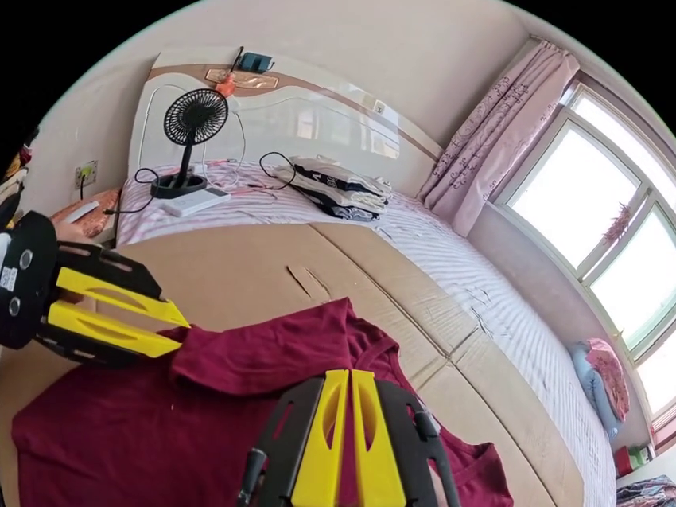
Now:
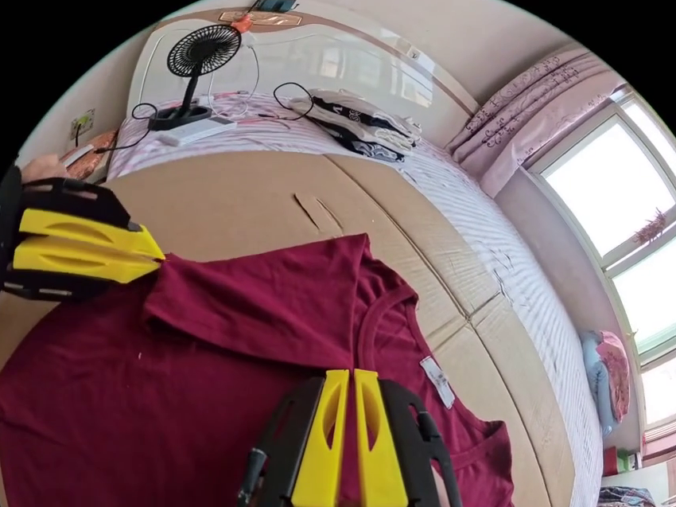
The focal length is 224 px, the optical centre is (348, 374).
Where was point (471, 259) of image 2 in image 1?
[446, 303]
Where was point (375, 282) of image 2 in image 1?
[361, 338]
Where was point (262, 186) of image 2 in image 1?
[259, 260]
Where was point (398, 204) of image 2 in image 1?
[376, 264]
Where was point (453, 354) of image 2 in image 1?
[436, 391]
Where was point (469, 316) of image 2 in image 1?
[449, 355]
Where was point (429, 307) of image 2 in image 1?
[410, 353]
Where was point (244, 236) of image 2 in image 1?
[249, 307]
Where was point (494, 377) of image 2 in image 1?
[479, 405]
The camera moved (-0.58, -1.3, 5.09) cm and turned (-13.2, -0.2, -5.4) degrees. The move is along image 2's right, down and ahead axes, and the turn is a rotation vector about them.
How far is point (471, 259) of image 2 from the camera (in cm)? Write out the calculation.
In image 1: (446, 303)
Lens distortion: too large to triangulate
Estimated depth ≈ 51.4 cm
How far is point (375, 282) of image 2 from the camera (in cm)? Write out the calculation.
In image 1: (361, 338)
Lens distortion: small
Without the rotation = (361, 338) rotated by (13.2, 0.2, 5.4) degrees = (369, 284)
Disparity in x = 369 - 375 = -6 px, too small to triangulate
Estimated depth ≈ 30.3 cm
